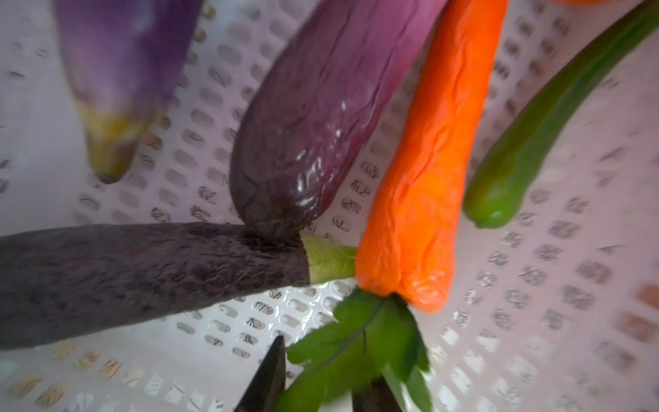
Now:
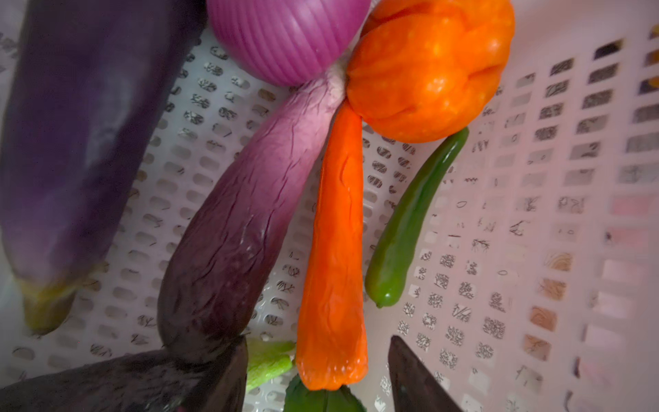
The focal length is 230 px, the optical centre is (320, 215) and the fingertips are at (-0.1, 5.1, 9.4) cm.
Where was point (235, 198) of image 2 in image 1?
[346, 22]
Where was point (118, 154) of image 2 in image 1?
out of view
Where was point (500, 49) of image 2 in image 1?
out of view
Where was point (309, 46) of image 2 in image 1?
out of view
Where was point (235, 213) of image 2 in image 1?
[343, 43]
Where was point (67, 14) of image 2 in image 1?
out of view
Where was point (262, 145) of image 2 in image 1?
out of view
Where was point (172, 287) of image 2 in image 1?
[254, 132]
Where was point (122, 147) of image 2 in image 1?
out of view
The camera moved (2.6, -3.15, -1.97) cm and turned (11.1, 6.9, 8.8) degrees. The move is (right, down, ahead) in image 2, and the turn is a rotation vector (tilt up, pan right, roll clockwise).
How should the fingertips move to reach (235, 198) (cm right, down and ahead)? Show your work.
Match in image 1: (346, 22)
Lens distortion: small
Corrected for the turn = (346, 22) rotated by (-11.1, -6.9, -8.8) degrees = (294, 88)
Shift in y = 88 - 198 = -110 px
Pixels from centre = 88 - 215 = -127 px
Depth = (focal length * move down - pixels from centre * move ahead) / shift = (230 * (-3.15) - (-127) * (-1.97)) / (-110) = (-724.5 - 250.19) / (-110) = -974.69 / (-110) = 8.9 cm
Right of the camera = (x - centre x) * depth / focal length = (235 - 320) * 8.9 / 230 = -3.3 cm
Down from the camera = (y - centre y) * depth / focal length = (198 - 215) * 8.9 / 230 = -0.7 cm
From the fingertips = (right, down, depth) - fingertips = (-3.3, -0.7, 8.9) - (-0.1, 5.1, 9.4) = (-3.2, -5.8, -0.5) cm
Would the fingertips close on that exact spot? no
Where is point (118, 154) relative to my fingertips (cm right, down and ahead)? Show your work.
Match in image 1: out of view, so can't triangulate
Depth by eye: about 9.6 cm
Right of the camera = (x - centre x) * depth / focal length = (118 - 320) * 9.6 / 230 = -8.4 cm
Down from the camera = (y - centre y) * depth / focal length = (154 - 215) * 9.6 / 230 = -2.5 cm
From the fingertips = (right, down, depth) - fingertips = (-8.4, -2.5, 9.6) - (-0.1, 5.1, 9.4) = (-8.3, -7.6, 0.2) cm
Would the fingertips close on that exact spot? no
